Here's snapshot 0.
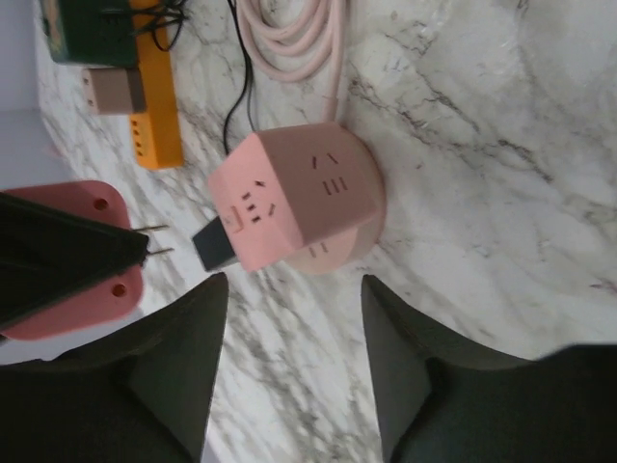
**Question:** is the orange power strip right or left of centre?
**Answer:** left

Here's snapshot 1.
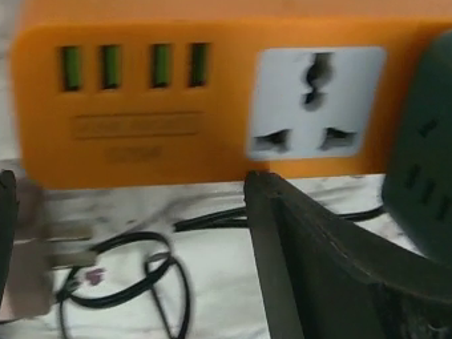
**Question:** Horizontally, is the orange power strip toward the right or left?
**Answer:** left

